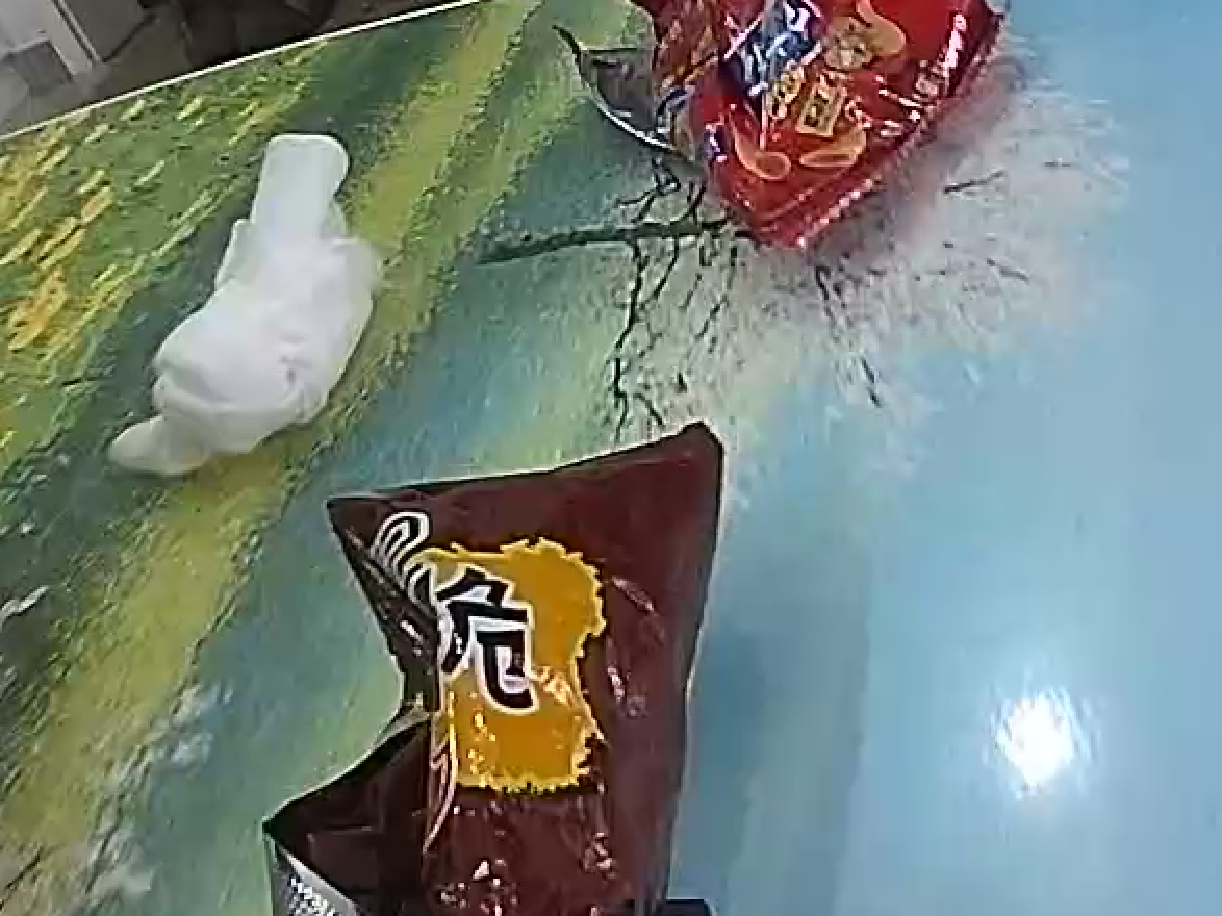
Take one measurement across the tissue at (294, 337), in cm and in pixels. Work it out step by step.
True size ≈ 2.8 cm
Edge pixels: (211, 293), (345, 365)
Size in pixels = √((345 − 211)² + (365 − 293)²) = 152 px
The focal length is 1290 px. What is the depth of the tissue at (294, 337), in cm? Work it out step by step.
Depth = focal length × true size ÷ size in pixels = 1290 × 2.8 ÷ 152 = 23.8 cm
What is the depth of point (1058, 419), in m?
0.17
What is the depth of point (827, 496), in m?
0.18
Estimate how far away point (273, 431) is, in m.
0.24
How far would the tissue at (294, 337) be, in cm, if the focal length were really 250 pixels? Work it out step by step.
Depth = focal length × true size ÷ size in pixels = 250 × 2.8 ÷ 152 = 4.6 cm
